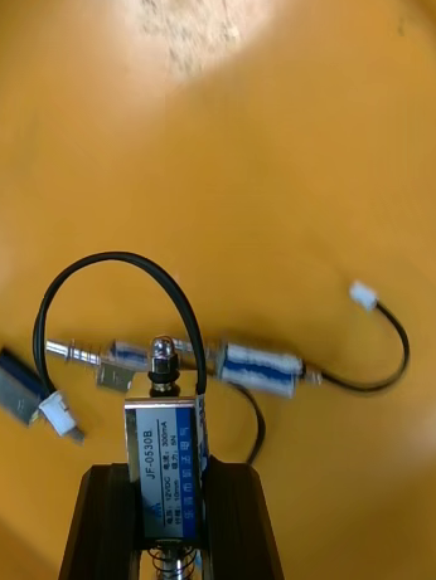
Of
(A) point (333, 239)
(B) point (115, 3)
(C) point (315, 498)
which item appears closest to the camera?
(B) point (115, 3)

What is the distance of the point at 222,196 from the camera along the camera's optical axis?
181mm

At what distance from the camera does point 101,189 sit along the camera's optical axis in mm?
180

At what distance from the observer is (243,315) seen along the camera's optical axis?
0.197 metres

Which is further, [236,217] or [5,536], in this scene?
[5,536]

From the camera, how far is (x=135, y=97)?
0.554 ft

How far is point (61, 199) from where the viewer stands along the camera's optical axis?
0.181 metres

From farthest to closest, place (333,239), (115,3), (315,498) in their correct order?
(315,498) → (333,239) → (115,3)

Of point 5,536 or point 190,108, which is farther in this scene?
point 5,536

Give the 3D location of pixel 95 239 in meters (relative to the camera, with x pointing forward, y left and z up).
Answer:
(0.186, 0.047, 0.019)

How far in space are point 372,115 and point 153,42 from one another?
0.080m

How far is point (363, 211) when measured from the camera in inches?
7.24

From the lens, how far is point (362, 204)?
0.183 m

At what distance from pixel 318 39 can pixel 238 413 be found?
0.479 feet

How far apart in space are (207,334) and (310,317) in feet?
0.133

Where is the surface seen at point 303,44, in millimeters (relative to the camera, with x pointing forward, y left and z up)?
(164, -29, 83)

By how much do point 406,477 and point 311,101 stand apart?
160 millimetres

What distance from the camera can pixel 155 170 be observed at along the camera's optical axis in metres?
0.178

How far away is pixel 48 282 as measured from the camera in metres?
0.192

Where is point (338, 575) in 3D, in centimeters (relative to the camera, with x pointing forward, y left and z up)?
(24.0, -5.4, -12.9)

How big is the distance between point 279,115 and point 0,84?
0.331 ft

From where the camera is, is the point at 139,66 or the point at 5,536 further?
the point at 5,536

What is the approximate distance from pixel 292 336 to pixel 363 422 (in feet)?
0.159
